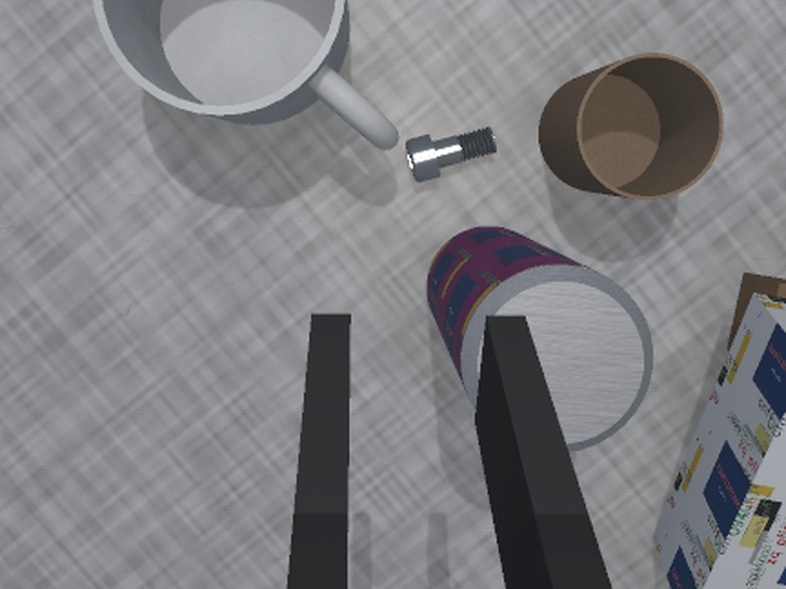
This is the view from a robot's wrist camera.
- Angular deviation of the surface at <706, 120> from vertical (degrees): 0
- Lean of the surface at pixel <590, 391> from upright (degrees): 90
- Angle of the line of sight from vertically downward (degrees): 10
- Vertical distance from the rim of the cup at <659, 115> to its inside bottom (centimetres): 5.7
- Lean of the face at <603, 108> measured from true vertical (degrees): 90
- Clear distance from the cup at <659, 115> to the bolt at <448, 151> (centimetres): 2.0
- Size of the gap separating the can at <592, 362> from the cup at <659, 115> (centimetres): 2.9
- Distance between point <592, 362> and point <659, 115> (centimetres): 15.7
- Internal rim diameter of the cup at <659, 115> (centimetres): 4.8
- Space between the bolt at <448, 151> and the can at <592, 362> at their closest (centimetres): 2.5
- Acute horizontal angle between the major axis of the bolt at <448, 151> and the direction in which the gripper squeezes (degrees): 16
